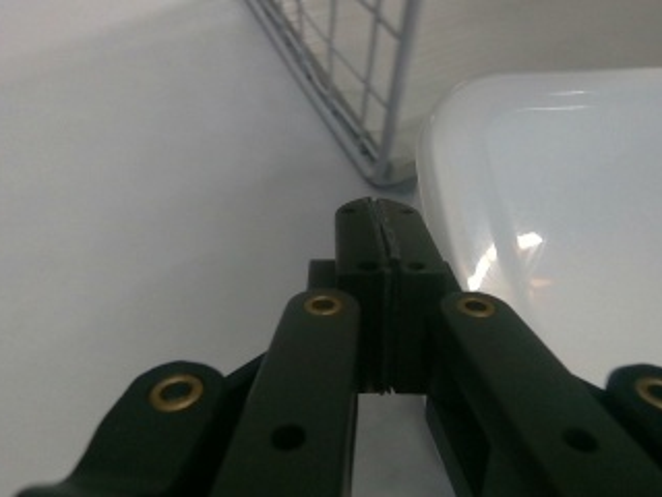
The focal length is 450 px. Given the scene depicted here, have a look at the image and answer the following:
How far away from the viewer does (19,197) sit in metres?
0.17

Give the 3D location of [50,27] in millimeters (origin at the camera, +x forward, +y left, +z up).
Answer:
(217, 134, 105)

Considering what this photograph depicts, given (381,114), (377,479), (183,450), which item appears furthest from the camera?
(381,114)

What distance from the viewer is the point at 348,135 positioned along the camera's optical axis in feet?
0.60

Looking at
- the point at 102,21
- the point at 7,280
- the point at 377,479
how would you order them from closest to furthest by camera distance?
the point at 377,479
the point at 7,280
the point at 102,21

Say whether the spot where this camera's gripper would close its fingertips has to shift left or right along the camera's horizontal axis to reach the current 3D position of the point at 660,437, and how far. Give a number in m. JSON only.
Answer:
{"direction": "right", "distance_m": 0.027}

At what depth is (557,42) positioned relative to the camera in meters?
0.20

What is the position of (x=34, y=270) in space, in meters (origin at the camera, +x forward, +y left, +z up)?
(0.154, 0.100, -0.007)

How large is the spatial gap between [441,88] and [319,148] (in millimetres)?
57

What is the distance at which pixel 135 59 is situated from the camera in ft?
0.69

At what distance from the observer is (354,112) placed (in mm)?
179

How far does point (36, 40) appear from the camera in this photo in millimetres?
212

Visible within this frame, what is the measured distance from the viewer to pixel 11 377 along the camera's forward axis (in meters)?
0.14

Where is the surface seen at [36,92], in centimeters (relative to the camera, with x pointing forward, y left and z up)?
(19.6, 12.7, 6.7)

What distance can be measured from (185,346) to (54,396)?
0.04 meters

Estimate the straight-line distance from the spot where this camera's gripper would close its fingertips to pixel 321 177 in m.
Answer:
0.08

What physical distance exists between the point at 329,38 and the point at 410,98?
0.05 m

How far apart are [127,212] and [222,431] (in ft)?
0.42

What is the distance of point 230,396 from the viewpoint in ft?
0.22

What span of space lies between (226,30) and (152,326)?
15.3 cm

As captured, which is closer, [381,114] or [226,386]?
[226,386]

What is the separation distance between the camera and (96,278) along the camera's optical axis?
0.502 ft

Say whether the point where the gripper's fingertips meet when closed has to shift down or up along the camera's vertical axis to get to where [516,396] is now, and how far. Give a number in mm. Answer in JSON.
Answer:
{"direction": "down", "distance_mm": 17}

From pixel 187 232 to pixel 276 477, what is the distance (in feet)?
0.42

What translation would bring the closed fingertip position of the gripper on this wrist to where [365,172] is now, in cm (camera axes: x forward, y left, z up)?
(6.7, -0.1, 3.2)

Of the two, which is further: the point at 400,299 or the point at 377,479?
the point at 377,479

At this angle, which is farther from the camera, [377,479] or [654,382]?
[377,479]
